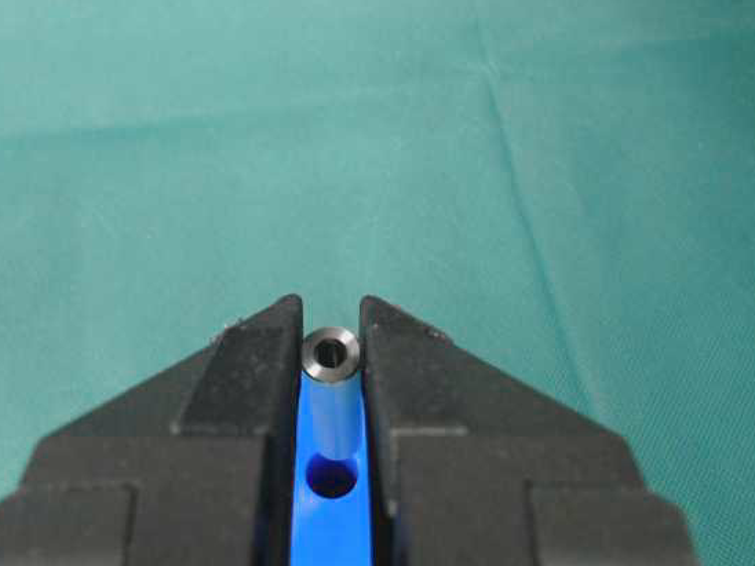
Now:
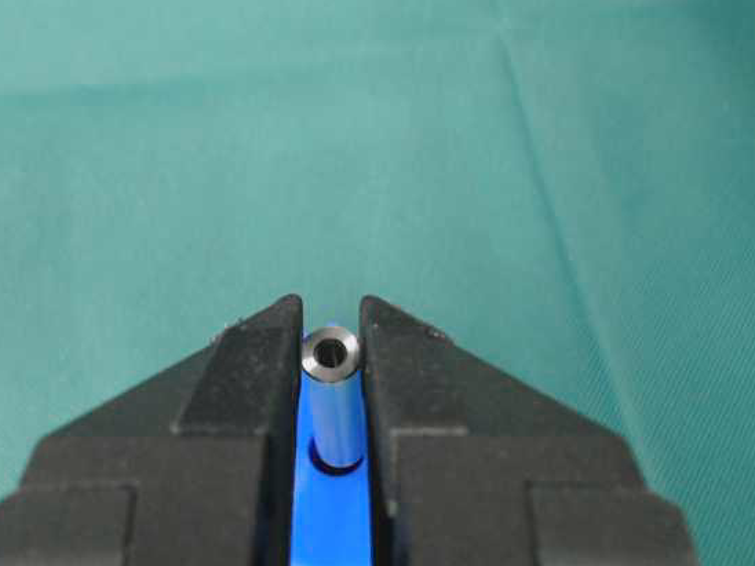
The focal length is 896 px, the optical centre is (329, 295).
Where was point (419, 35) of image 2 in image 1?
[410, 77]
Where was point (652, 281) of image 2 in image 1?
[629, 312]
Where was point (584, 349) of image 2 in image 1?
[565, 377]
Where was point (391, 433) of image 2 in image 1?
on the gripper
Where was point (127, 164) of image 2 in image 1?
[134, 201]
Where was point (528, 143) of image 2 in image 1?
[513, 181]
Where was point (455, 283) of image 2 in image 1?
[443, 314]
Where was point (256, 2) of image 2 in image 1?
[257, 46]
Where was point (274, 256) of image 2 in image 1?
[273, 289]
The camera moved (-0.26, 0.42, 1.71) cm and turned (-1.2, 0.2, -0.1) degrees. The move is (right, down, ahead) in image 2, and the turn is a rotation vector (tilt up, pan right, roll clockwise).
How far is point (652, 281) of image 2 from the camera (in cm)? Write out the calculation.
Same point in image 1: (629, 312)
Lens distortion: small
Without the rotation = (629, 312) rotated by (1.2, -0.2, 0.1) degrees = (625, 294)
Shift in x = 625 - 652 = -27 px
Pixels from centre = 625 - 329 = 296 px
Depth = (focal length * move right - pixels from centre * move ahead) / shift = (896 * (-0.26) - 296 * 1.71) / (-27) = (-232.96 - 506.16) / (-27) = -739.12 / (-27) = 27.4 cm
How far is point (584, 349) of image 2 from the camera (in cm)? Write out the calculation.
Same point in image 1: (565, 377)
Lens distortion: small
Without the rotation = (565, 377) rotated by (1.2, -0.2, 0.1) degrees = (561, 358)
Shift in x = 561 - 584 = -23 px
Pixels from centre = 561 - 329 = 232 px
Depth = (focal length * move right - pixels from centre * move ahead) / shift = (896 * (-0.26) - 232 * 1.71) / (-23) = (-232.96 - 396.72) / (-23) = -629.68 / (-23) = 27.4 cm
